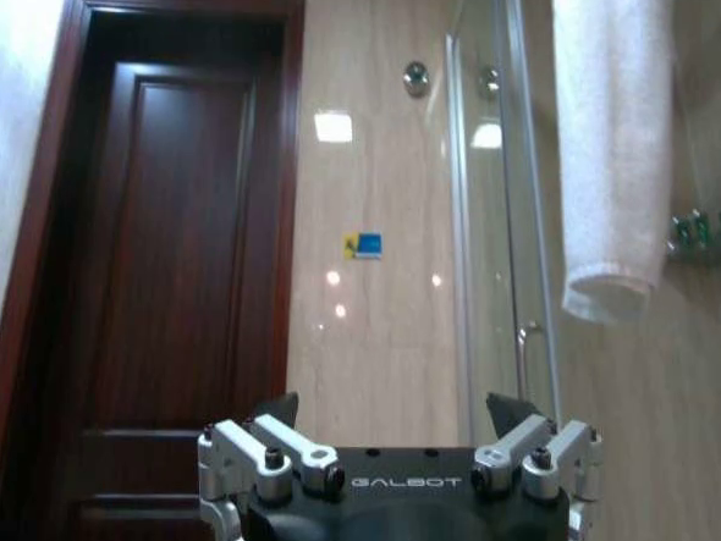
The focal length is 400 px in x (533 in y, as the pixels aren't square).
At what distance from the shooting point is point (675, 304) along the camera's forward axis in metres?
1.223

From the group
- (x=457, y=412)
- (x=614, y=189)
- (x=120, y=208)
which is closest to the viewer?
(x=614, y=189)

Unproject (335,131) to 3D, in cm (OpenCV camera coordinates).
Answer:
(-8.1, -34.3, 131.2)

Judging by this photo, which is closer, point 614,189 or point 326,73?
point 614,189

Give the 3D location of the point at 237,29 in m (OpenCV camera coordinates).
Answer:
(-0.442, -0.652, 1.449)

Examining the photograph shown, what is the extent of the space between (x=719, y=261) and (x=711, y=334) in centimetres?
17.7

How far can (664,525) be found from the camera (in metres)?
1.066

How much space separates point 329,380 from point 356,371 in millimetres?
79

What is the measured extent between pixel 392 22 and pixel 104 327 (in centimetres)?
122.0

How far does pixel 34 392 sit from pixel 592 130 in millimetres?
1446

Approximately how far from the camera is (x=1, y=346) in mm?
1112

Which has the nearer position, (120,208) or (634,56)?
(634,56)

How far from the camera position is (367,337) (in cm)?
117.4

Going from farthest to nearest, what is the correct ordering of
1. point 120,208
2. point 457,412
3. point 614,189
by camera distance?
point 120,208 → point 457,412 → point 614,189

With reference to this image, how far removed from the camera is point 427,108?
1354mm

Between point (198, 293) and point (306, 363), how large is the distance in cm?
40.8

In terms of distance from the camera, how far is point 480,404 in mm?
1082

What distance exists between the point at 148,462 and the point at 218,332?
33.4cm

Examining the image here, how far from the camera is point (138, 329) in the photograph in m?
1.250

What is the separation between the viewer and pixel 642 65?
532mm

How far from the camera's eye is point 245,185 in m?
1.361

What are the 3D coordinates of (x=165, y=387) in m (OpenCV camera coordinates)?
(-0.587, 0.266, 1.215)

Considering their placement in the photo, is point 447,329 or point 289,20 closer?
point 447,329
